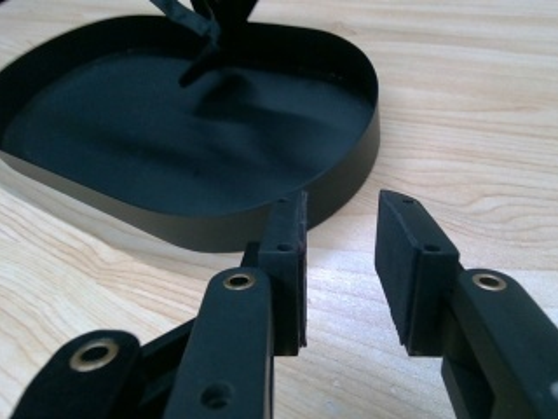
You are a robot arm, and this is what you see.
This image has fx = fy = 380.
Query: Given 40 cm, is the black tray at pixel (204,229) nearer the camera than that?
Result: yes
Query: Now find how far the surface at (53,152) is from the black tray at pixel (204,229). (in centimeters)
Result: 16.6
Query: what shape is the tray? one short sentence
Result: It's an elongated shape with rounded ends and a low raised rim.
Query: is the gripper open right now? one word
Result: Yes
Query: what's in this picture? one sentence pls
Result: A dark gripper with two jaws is in front of a black tray on a light wood-grain surface, with a dark object partly in view at the top.
